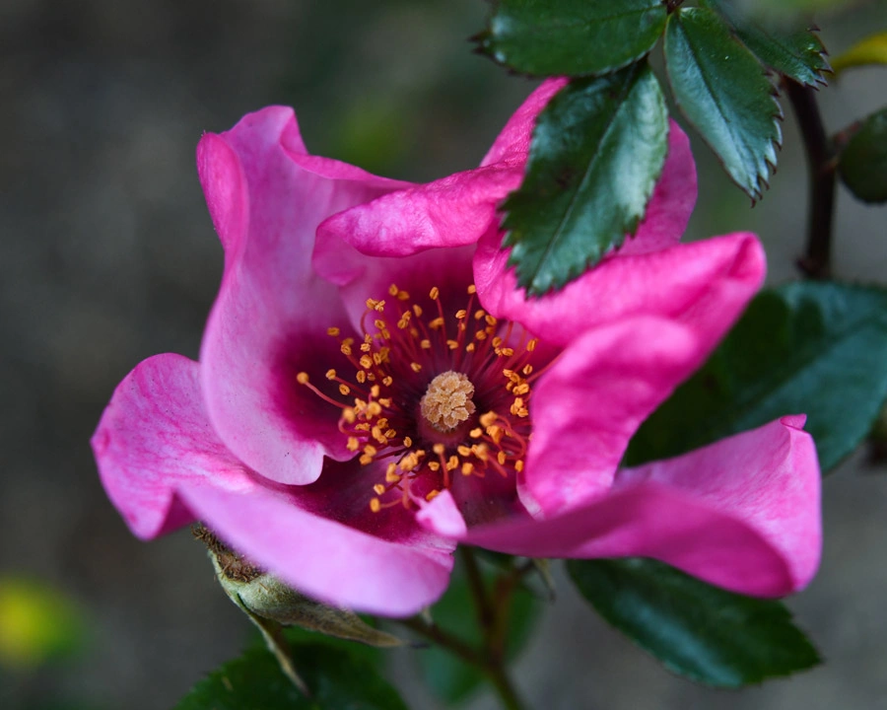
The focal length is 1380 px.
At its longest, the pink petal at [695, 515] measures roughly 3.2 cm.
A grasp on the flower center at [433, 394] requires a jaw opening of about 2.1 cm.
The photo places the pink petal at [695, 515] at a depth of 10.6 cm.
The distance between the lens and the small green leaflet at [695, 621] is 14.6 cm.
